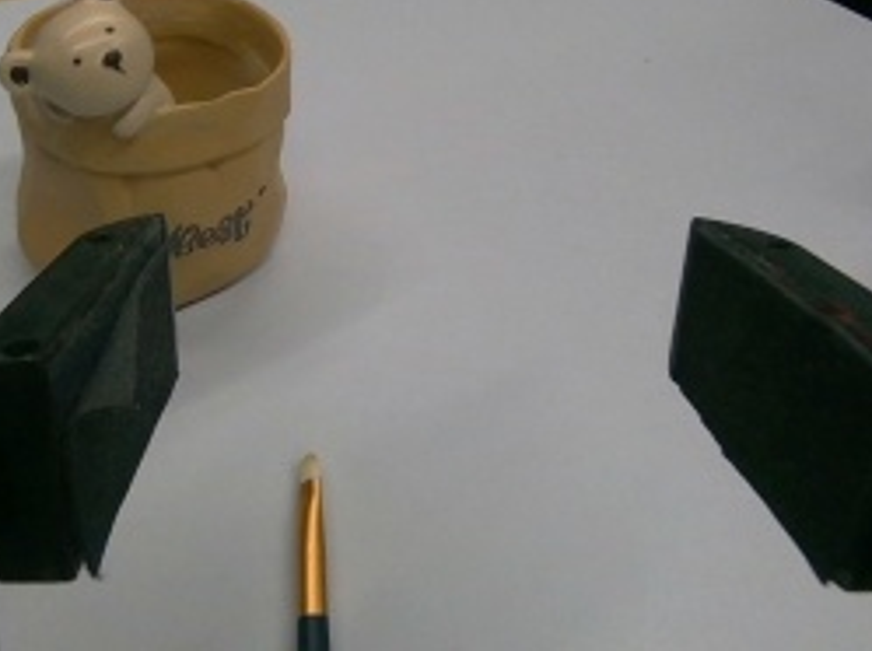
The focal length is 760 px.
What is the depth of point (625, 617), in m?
0.194
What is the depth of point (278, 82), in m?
0.213
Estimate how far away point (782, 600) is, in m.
0.203
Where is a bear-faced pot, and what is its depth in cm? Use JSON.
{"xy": [148, 134], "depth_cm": 19.3}
